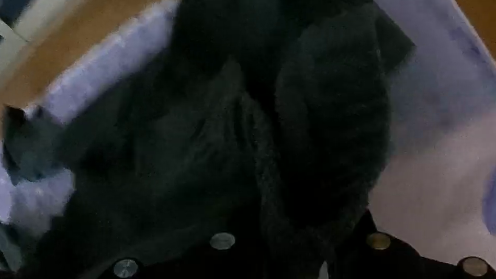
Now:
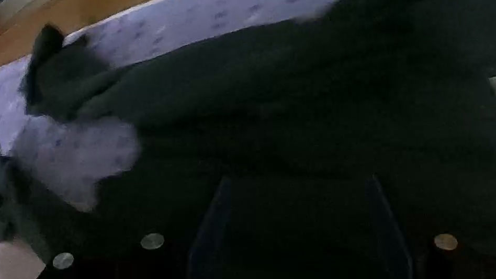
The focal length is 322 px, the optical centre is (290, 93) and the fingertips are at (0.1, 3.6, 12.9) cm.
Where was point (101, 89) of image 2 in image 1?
[53, 151]
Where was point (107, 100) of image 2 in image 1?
[59, 155]
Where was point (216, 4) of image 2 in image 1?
[121, 57]
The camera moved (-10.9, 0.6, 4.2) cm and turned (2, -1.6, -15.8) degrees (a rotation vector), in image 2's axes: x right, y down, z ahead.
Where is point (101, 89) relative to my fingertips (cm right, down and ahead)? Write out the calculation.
Same point in image 1: (53, 151)
Lens distortion: too large to triangulate
Depth by eye: about 29.2 cm
Right of the camera: about -19.6 cm
Down from the camera: about -0.4 cm
From the fingertips = (right, down, depth) - fingertips = (-19.6, -0.4, 29.2) - (0.1, 3.6, 12.9) = (-19.7, -4.0, 16.3) cm
Is that point where the fingertips would close? no
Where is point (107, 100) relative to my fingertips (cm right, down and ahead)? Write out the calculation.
Same point in image 1: (59, 155)
Lens distortion: too large to triangulate
Depth by eye: about 27.9 cm
Right of the camera: about -18.0 cm
Down from the camera: about 0.7 cm
From the fingertips = (right, down, depth) - fingertips = (-18.0, 0.7, 27.9) - (0.1, 3.6, 12.9) = (-18.1, -2.9, 15.0) cm
Is that point where the fingertips would close? no
